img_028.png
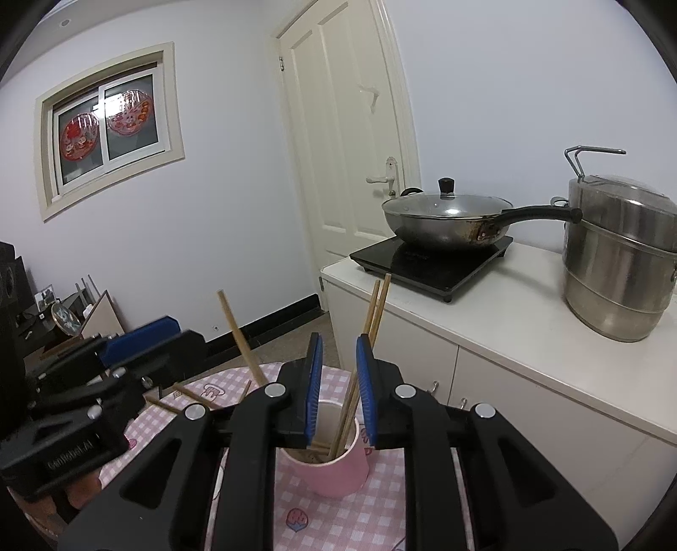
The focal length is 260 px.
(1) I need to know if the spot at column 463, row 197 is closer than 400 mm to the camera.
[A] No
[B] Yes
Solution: [A] No
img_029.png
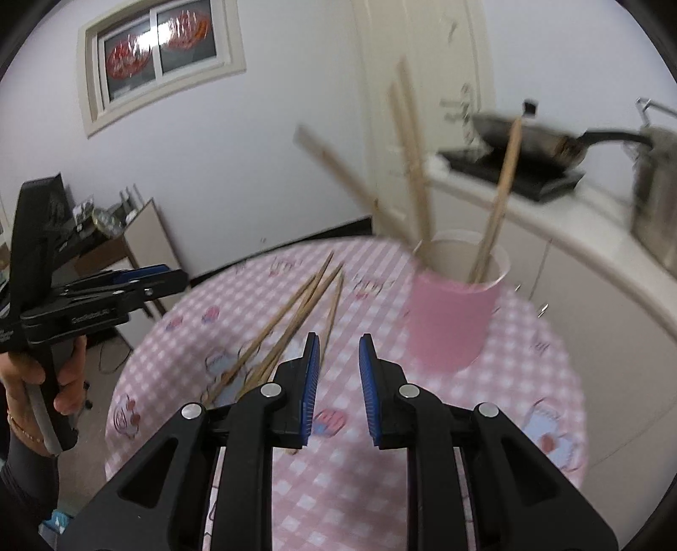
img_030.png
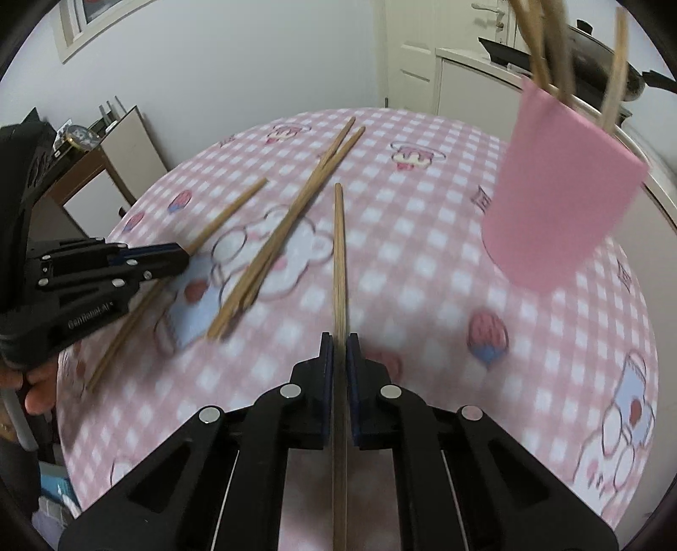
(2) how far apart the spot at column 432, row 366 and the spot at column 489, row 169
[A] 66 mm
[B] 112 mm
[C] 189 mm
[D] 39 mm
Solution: [C] 189 mm
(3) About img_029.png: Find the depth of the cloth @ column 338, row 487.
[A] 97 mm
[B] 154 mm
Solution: [B] 154 mm
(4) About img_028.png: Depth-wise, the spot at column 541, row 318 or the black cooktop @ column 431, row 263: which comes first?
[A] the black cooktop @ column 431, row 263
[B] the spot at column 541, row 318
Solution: [B] the spot at column 541, row 318
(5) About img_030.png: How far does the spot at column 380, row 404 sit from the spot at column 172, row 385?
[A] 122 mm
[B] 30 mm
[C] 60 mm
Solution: [A] 122 mm
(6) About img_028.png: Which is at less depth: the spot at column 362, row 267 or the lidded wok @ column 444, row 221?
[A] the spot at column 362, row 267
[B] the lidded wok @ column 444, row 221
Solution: [B] the lidded wok @ column 444, row 221
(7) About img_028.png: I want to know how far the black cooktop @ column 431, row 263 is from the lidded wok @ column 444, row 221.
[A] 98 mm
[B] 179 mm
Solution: [A] 98 mm
